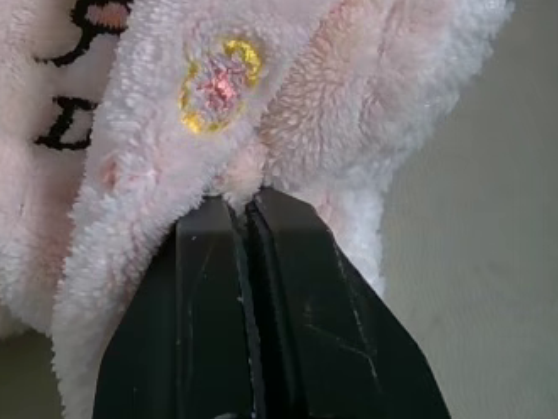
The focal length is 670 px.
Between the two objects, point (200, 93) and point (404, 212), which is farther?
point (404, 212)

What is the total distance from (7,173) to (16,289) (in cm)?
1.8

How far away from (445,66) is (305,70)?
0.064 ft

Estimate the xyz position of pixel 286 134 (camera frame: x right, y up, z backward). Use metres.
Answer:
(0.001, 0.010, -0.093)

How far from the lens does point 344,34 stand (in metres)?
0.094

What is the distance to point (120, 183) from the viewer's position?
8.1cm

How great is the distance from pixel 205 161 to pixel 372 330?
0.031 m

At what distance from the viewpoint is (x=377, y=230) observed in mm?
105

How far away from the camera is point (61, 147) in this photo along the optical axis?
4.11 inches

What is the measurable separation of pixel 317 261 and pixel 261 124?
0.027 metres

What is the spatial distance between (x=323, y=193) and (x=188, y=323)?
3.8 cm

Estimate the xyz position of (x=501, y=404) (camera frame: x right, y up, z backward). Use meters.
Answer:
(0.035, -0.031, -0.115)

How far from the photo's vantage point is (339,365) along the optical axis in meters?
0.064

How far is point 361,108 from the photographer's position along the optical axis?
9.4 cm

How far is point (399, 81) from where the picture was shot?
94 millimetres

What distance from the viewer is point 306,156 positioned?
9.4cm

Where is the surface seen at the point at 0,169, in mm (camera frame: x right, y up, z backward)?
(-41, 6, -94)

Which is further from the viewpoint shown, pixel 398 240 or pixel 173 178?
pixel 398 240

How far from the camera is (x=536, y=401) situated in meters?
0.117

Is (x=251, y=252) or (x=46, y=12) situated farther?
(x=46, y=12)
